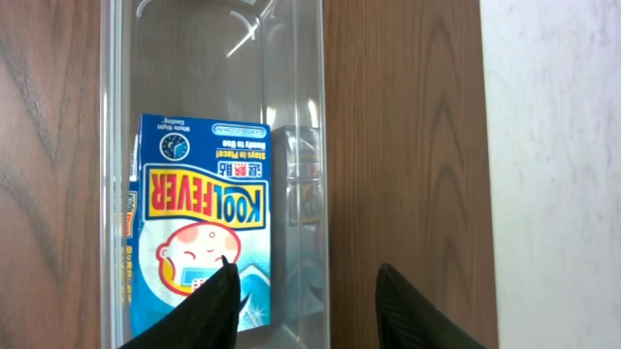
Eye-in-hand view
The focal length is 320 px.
Operator: Depth of the surface at (556, 269) from the viewer? (Unit: meters)
Robot: 0.40
Operator: How far is it from the surface at (482, 256) over to the surface at (556, 269)? (Unit: meters)
Robot: 0.09
Operator: Give me the range from the camera to the surface at (405, 75). (Unit: meters)
Robot: 0.40
Operator: Give the depth of the surface at (538, 204) relative to the camera. (Unit: meters)
Robot: 0.42
Operator: For this image, determine the depth of the surface at (482, 256). (Unit: meters)
Robot: 0.46
Operator: Depth to the surface at (535, 113), please. (Unit: meters)
Robot: 0.42
Operator: Checking: how far is the surface at (538, 204) from the surface at (405, 75)? (Unit: meters)
Robot: 0.25
